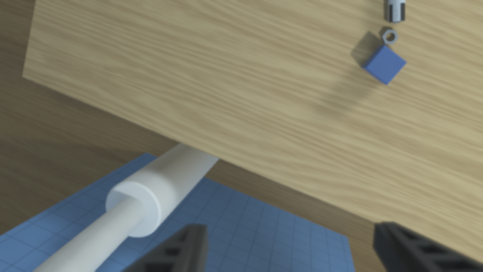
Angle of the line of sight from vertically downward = 16 deg
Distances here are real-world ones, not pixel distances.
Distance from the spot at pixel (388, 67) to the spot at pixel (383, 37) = 4.3 cm
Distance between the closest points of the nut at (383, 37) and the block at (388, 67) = 0.5 cm
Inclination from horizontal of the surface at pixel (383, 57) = 0 deg
